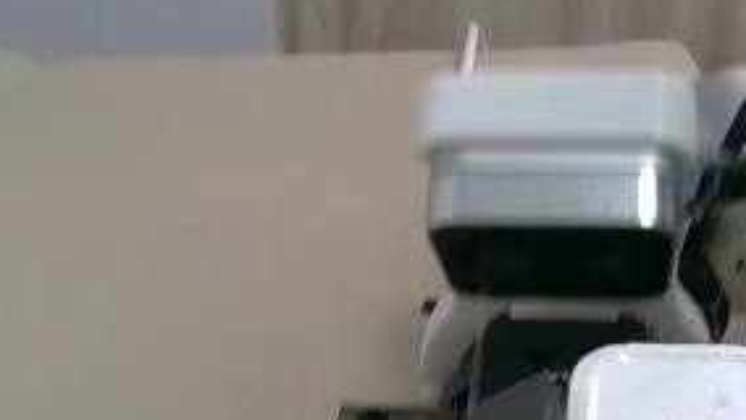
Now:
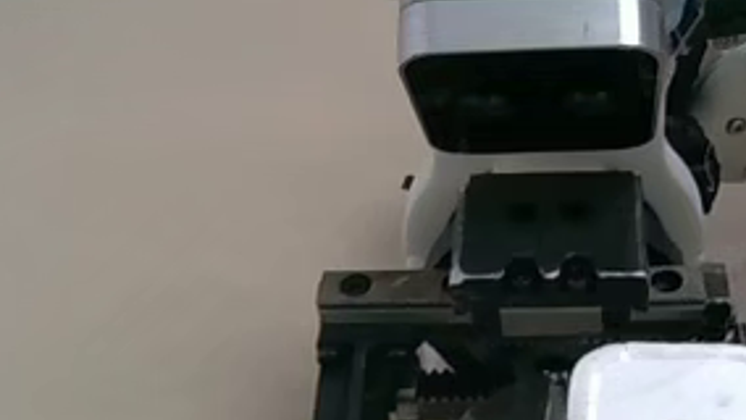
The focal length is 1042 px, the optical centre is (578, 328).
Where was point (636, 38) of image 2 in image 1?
[653, 214]
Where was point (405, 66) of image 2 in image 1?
[433, 232]
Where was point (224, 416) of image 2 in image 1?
out of view
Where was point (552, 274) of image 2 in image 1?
out of view
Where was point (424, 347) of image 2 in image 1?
out of view
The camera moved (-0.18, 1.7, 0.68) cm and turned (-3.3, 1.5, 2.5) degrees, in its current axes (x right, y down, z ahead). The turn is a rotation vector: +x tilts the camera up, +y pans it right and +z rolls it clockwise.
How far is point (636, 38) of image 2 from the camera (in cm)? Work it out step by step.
Match in image 1: (653, 214)
Lens distortion: small
Without the rotation = (653, 214) rotated by (3.3, -1.5, -2.5) degrees = (620, 150)
Parallax in y = 150 - 38 = 112 px
Pixels from centre = 150 - 328 = -178 px
Depth = (focal length * move down - pixels from centre * move ahead) / parallax = (1042 * 1.7 - (-178) * 0.68) / 112 = (1771.4 - (-121.04)) / 112 = 1892.44 / 112 = 16.9 cm
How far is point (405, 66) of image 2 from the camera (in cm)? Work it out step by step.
Match in image 1: (433, 232)
Lens distortion: small
Without the rotation = (433, 232) rotated by (3.3, -1.5, -2.5) degrees = (399, 178)
Parallax in y = 178 - 66 = 112 px
Pixels from centre = 178 - 328 = -150 px
Depth = (focal length * move down - pixels from centre * move ahead) / parallax = (1042 * 1.7 - (-150) * 0.68) / 112 = (1771.4 - (-102)) / 112 = 1873.4 / 112 = 16.7 cm
